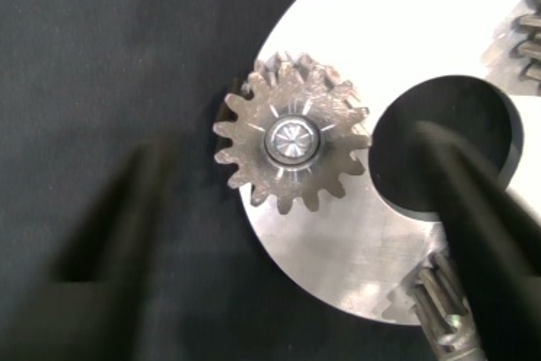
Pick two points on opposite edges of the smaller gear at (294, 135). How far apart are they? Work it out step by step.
Actual size ≈ 3.9 cm
Opposite edges: (250, 183), (344, 81)
Size in pixels = sqrt((344 - 250)^2 + (183 - 81)^2) = 139 px
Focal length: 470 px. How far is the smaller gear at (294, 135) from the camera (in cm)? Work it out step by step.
Depth = focal length * actual size / size in pixels = 470 * 3.9 / 139 = 13.2 cm
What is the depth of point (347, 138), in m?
0.129
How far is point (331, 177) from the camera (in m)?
0.133
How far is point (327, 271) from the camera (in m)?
0.169
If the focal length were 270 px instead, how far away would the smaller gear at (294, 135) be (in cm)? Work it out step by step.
Depth = focal length * actual size / size in pixels = 270 * 3.9 / 139 = 7.6 cm
